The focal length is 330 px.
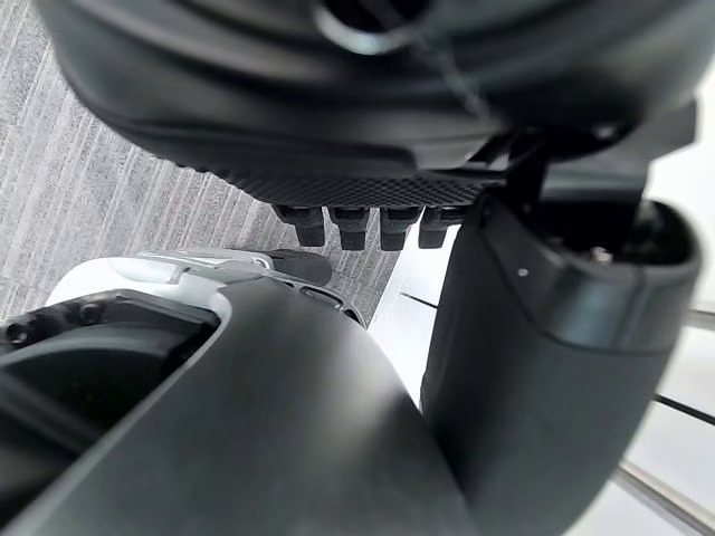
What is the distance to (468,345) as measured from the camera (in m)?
0.063

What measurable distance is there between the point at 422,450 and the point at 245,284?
0.077 m

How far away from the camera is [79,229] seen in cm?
55.2

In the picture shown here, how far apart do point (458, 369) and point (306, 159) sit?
0.159ft

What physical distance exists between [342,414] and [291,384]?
13 millimetres

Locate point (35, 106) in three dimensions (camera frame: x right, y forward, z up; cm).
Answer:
(-52.6, 50.6, 28.0)

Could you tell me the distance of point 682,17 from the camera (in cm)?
3.6

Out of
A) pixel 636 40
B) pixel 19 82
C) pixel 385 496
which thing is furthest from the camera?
pixel 19 82

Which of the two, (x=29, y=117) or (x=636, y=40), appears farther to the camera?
(x=29, y=117)

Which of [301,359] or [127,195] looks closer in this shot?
[301,359]

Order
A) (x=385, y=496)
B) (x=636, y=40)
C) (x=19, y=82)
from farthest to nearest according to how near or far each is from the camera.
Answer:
(x=19, y=82) → (x=385, y=496) → (x=636, y=40)

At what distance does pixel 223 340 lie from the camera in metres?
0.074

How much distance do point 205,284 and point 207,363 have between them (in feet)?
0.250

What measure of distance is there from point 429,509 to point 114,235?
68.6 centimetres

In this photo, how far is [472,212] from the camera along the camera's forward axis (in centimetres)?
6.2

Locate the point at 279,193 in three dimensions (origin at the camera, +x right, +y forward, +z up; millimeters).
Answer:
(-23, 84, 23)

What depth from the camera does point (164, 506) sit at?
0.151 feet

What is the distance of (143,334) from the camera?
84 mm

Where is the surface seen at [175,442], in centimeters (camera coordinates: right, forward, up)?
(-3.1, 5.2, -2.5)

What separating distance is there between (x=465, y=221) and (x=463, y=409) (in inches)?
1.46

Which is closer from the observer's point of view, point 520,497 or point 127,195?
point 520,497

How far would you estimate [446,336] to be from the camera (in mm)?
70

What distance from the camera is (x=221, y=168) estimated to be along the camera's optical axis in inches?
2.46
